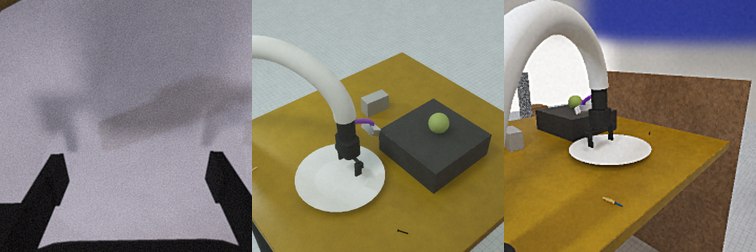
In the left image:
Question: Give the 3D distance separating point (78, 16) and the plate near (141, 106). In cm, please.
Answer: Approximately 5.5cm.

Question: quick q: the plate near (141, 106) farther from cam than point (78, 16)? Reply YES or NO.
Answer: YES

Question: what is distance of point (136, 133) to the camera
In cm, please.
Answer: Maybe 12.7cm.

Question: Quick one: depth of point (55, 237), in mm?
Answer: Estimated at 171mm.

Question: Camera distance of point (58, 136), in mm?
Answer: The depth is 129mm.

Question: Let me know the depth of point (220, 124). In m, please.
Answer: 0.123m or so.

